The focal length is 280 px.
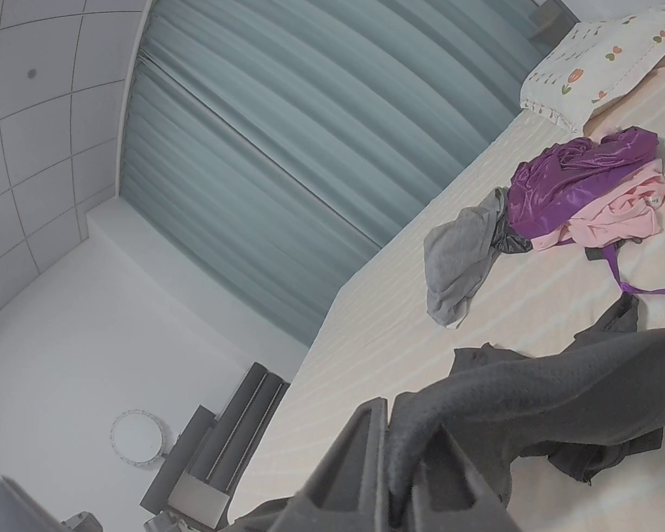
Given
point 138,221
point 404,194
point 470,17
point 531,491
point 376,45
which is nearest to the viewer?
point 531,491

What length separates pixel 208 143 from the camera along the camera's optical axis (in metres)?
2.004

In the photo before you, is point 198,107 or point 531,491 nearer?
point 531,491

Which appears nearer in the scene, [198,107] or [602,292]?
[602,292]

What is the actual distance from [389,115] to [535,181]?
127.6 cm

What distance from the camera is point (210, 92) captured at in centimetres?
175.3

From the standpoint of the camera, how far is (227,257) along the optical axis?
8.816 feet

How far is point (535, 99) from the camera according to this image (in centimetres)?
70.8

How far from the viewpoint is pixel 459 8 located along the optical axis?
3.221 ft

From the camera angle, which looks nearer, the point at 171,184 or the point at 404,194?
the point at 404,194

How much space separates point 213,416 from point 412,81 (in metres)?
2.888

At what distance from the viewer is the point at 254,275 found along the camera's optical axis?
105.35 inches

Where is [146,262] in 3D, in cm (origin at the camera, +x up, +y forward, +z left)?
(2.2, 268.1, 190.2)

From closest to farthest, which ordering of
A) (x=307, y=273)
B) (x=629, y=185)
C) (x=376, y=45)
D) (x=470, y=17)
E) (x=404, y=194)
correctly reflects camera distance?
(x=629, y=185) < (x=470, y=17) < (x=376, y=45) < (x=404, y=194) < (x=307, y=273)

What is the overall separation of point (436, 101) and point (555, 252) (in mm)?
1280

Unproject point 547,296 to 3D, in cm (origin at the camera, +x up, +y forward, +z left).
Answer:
(-4.8, 33.5, -31.0)

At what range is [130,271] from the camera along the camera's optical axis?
8.975 feet

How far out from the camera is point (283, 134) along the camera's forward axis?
5.727ft

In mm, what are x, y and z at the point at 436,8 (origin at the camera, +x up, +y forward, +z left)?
(1287, 1024, -461)

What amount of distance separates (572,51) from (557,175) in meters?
0.712

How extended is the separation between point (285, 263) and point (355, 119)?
4.375 feet

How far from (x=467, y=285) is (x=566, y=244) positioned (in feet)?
0.688

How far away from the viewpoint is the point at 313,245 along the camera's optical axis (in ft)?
7.207
